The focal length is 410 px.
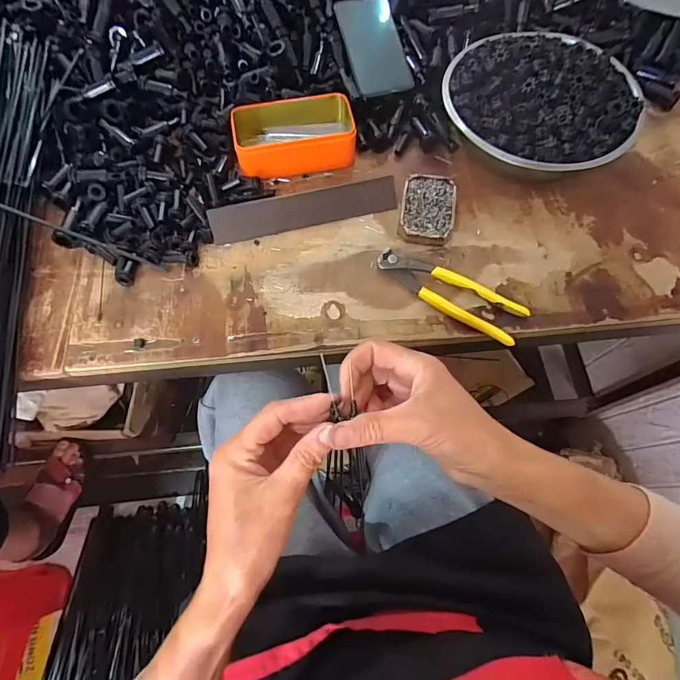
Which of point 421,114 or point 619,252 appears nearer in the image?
point 619,252

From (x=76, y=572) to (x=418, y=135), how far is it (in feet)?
3.85

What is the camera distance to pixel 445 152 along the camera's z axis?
512 millimetres

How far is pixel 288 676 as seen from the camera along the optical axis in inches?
14.91

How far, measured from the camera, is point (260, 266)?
460 mm

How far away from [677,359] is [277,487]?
30.40 inches

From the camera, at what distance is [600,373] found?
2.975ft

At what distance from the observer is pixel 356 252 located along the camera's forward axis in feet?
1.52

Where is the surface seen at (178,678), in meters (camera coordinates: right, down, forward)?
(-0.100, 0.209, 0.251)

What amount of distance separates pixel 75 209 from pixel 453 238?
43.9 cm

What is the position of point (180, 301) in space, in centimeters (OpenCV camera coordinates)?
(-17.3, -4.1, 44.2)

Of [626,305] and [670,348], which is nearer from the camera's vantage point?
[626,305]

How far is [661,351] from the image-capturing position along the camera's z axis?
0.74 meters

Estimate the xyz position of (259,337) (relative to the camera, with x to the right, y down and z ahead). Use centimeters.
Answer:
(-8.4, -0.2, 42.7)

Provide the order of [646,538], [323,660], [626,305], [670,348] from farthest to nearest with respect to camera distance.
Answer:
[670,348]
[626,305]
[323,660]
[646,538]

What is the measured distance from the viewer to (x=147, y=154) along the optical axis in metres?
0.49

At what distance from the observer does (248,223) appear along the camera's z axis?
1.529ft

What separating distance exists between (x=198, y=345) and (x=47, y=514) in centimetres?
72.2

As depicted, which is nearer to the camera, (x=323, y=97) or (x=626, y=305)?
(x=626, y=305)

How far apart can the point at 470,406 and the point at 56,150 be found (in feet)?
1.87

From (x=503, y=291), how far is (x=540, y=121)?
0.20m

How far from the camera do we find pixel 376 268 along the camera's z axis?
1.499 feet

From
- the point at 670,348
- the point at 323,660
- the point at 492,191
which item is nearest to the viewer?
the point at 323,660
